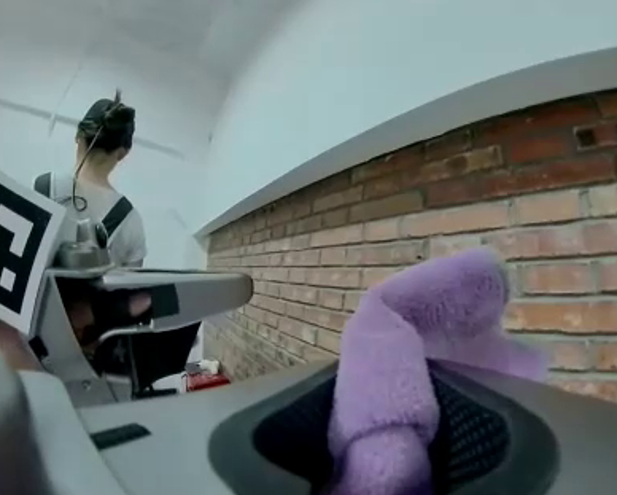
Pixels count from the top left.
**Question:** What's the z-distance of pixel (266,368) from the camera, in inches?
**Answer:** approximately 37.2 in

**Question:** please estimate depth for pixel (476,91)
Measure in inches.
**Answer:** approximately 10.2 in

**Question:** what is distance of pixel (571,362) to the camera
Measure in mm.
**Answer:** approximately 188 mm

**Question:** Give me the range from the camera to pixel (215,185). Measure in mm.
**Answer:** approximately 1555 mm

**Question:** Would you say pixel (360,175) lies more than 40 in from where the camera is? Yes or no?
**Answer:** no

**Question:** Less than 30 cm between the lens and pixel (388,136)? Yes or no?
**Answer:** no

